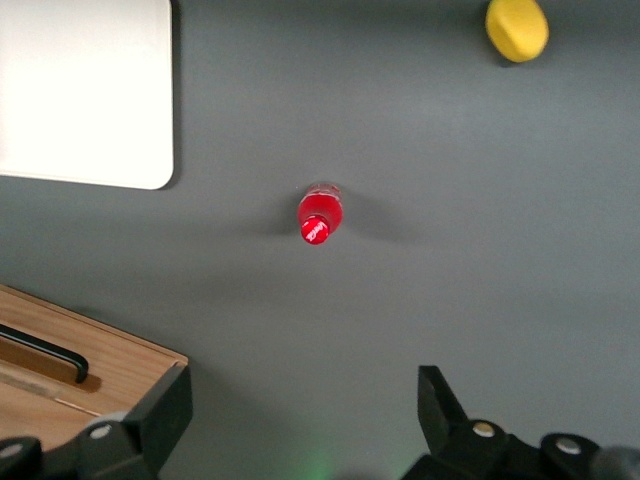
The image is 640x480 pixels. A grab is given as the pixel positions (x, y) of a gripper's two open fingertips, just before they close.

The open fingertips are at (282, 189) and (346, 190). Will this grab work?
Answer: No

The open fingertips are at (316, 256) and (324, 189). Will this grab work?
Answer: Yes

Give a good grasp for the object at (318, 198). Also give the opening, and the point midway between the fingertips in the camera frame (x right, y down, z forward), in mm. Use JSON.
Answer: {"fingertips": [[293, 206], [340, 229]], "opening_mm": 54, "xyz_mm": [-8, -23, 401]}

